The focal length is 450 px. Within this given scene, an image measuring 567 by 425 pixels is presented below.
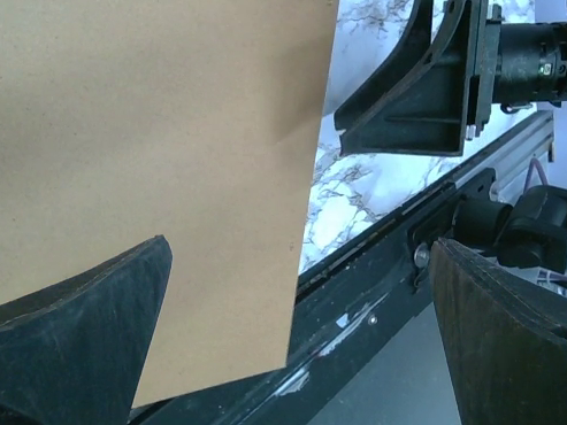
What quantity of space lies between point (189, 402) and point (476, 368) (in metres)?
0.297

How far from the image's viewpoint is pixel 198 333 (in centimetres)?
32.8

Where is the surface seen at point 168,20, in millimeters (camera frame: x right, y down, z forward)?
(-68, -114, 268)

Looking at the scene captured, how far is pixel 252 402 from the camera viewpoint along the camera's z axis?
0.394 meters

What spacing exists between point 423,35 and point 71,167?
0.846 ft

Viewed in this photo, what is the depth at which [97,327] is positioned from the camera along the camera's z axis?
104 millimetres

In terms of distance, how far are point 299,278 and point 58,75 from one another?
0.812 feet

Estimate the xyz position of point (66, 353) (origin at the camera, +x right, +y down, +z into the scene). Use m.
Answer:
(-0.042, 0.027, 0.092)

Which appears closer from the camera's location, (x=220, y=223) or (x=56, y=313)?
(x=56, y=313)

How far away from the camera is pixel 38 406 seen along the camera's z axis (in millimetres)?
83

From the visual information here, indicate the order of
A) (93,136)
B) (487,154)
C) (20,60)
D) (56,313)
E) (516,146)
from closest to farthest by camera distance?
(56,313) < (20,60) < (93,136) < (487,154) < (516,146)

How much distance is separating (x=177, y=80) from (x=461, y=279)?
0.221 m

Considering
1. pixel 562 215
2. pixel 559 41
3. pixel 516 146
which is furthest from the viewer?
pixel 516 146

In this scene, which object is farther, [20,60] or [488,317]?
[20,60]

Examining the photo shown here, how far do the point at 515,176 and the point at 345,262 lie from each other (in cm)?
37.7

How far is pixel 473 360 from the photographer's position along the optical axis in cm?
10.6

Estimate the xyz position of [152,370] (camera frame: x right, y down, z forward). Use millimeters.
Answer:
(-88, 106, 314)

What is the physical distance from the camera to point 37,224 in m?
0.251

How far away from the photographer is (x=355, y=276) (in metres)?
0.458

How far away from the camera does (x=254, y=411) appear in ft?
1.291

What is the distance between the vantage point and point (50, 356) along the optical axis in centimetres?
8.6

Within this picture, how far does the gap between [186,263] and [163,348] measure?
0.198ft

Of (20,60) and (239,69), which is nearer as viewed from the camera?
(20,60)
